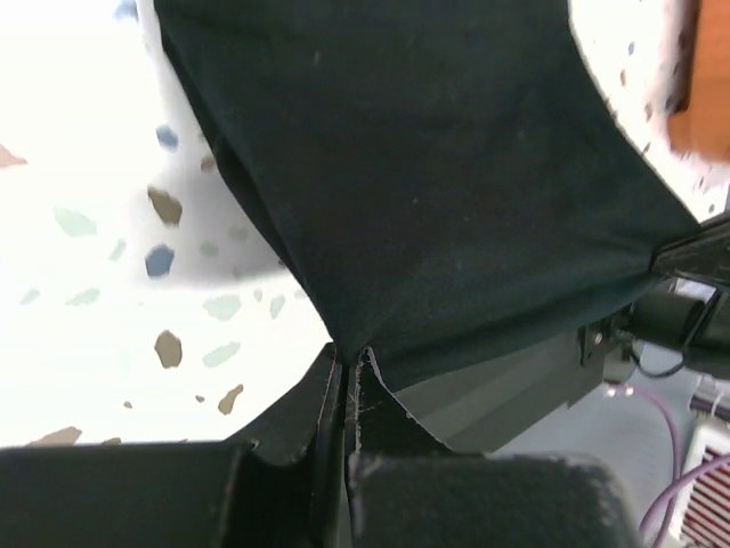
Distance of the surface at <602, 384> from the lens? Answer: 20.0 inches
From the camera, how far is the surface at <155, 86>? Answer: 7.5 inches
What distance is the surface at <57, 113> from the camera at? Answer: 6.8 inches
